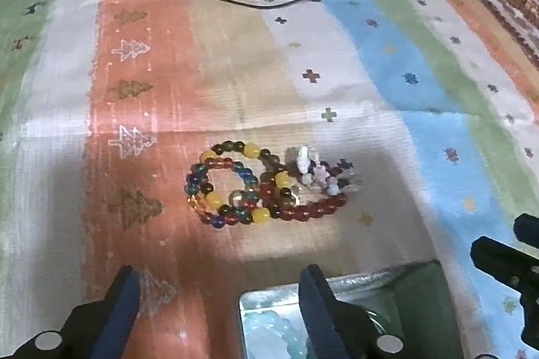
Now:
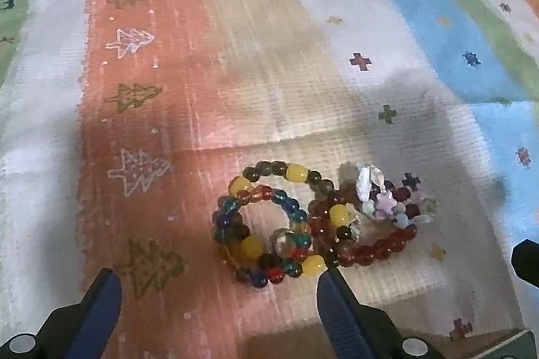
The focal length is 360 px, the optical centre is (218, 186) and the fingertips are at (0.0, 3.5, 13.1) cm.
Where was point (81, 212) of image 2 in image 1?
[86, 167]
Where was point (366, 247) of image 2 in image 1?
[304, 207]
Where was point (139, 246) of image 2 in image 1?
[128, 193]
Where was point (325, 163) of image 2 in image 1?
[275, 146]
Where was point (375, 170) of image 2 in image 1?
[311, 149]
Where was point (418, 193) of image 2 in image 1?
[349, 171]
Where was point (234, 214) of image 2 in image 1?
[202, 176]
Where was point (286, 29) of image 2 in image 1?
[254, 49]
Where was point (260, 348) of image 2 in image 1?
[216, 272]
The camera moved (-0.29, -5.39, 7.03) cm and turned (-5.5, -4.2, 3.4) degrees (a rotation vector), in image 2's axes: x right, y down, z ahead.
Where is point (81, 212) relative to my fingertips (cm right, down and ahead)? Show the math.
Match in image 1: (86, 167)
Lens distortion: small
With the camera's turn undone = (86, 167) rotated by (5.5, 4.2, -3.4) degrees = (112, 140)
Parallax in y = 140 - 212 = -72 px
Pixels from centre = 140 - 186 = -46 px
Depth = (focal length * move down - pixels from centre * move ahead) / parallax = (360 * (-5.39) - (-46) * 7.03) / (-72) = (-1940.4 - (-323.38)) / (-72) = -1617.02 / (-72) = 22.5 cm
Right of the camera: about -9.0 cm
Down from the camera: about 1.7 cm
Offset = (right, down, depth) - fingertips = (-9.0, 1.7, 22.5) - (0.0, 3.5, 13.1) = (-9.0, -1.8, 9.4) cm
Between the fingers? no
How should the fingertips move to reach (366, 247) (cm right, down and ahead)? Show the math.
Match in image 1: (304, 207)
Lens distortion: significant, but it mostly cancels in the depth
With the camera's turn undone = (304, 207) rotated by (5.5, 4.2, -3.4) degrees = (333, 166)
Parallax in y = 166 - 247 = -81 px
Pixels from centre = 166 - 186 = -20 px
Depth = (focal length * move down - pixels from centre * move ahead) / parallax = (360 * (-5.39) - (-20) * 7.03) / (-81) = (-1940.4 - (-140.6)) / (-81) = -1799.8 / (-81) = 22.2 cm
Right of the camera: about 9.8 cm
Down from the camera: about 4.1 cm
Offset = (right, down, depth) - fingertips = (9.8, 4.1, 22.2) - (0.0, 3.5, 13.1) = (9.8, 0.6, 9.1) cm
Between the fingers? no
